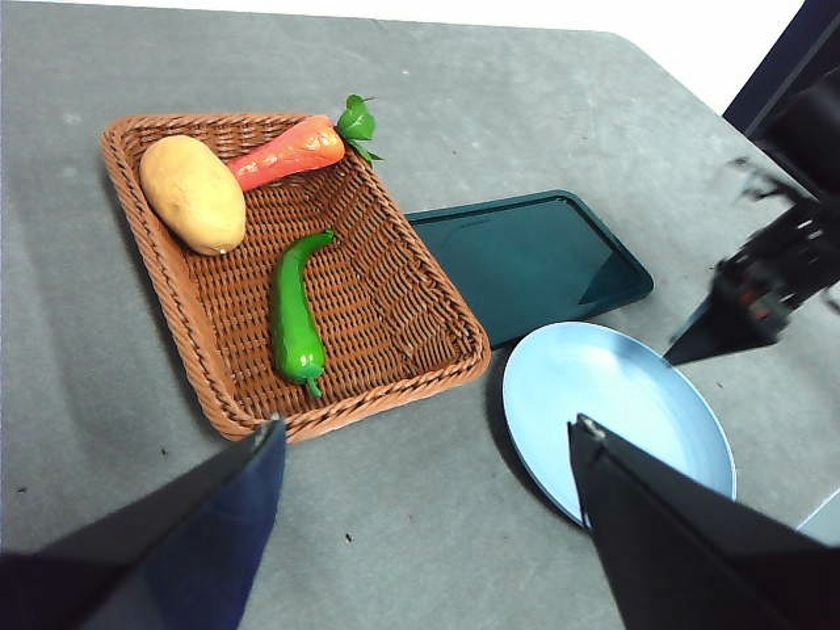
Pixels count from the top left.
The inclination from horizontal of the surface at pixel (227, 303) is 5 deg.
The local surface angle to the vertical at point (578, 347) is 53 deg.
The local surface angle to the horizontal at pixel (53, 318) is 0 deg.
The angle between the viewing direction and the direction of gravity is 44 deg.
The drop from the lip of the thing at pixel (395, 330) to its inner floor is 2 inches.
